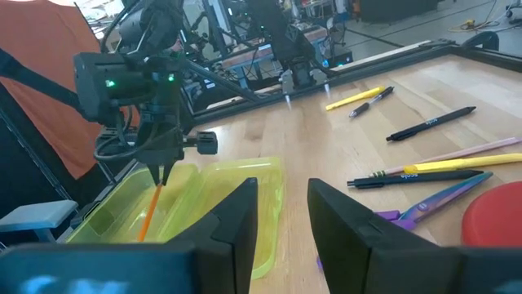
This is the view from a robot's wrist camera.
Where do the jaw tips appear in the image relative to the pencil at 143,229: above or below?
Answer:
Above.
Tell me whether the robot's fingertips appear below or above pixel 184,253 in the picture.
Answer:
Above.
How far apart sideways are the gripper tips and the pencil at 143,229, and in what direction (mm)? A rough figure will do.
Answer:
Left by 185 millimeters.
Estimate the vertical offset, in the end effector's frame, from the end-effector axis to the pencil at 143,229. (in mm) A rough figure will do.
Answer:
Down by 197 millimeters.
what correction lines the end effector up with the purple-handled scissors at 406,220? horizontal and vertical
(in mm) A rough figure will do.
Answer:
Right by 138 millimeters, down by 108 millimeters.
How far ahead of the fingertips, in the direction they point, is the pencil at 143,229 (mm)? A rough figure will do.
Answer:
About 225 millimeters.
